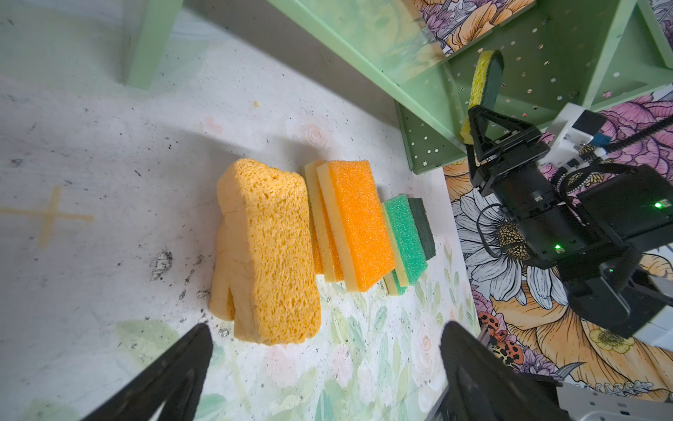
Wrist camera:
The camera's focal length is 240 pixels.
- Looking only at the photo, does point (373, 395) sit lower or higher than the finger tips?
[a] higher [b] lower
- [b]
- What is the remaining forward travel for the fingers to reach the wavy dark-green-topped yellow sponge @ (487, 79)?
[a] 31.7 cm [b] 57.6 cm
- [a]
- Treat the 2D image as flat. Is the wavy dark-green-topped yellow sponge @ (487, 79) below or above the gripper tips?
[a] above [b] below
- [a]
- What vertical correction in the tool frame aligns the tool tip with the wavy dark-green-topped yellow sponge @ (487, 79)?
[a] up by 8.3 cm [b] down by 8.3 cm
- [a]
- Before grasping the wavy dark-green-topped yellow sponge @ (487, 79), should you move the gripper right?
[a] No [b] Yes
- [b]
